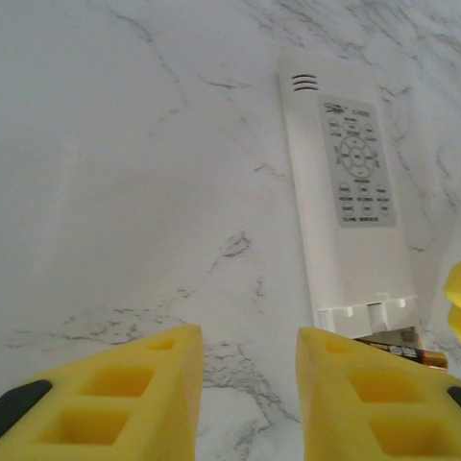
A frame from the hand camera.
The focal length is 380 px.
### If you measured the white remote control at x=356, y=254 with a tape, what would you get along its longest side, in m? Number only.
0.130

